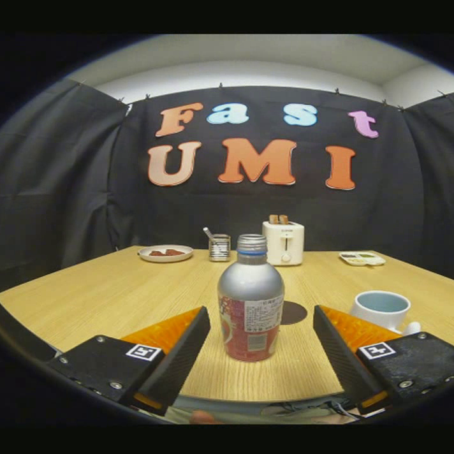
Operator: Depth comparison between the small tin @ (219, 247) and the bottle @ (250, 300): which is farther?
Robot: Probably the small tin.
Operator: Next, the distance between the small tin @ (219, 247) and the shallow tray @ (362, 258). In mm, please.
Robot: Roughly 509 mm in a straight line.
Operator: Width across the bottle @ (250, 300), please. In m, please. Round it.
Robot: 0.06 m
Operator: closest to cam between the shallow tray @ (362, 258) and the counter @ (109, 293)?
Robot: The counter is closer.
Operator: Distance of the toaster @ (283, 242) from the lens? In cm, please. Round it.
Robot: Approximately 63 cm.
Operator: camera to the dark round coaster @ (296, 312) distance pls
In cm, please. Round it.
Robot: Around 34 cm.
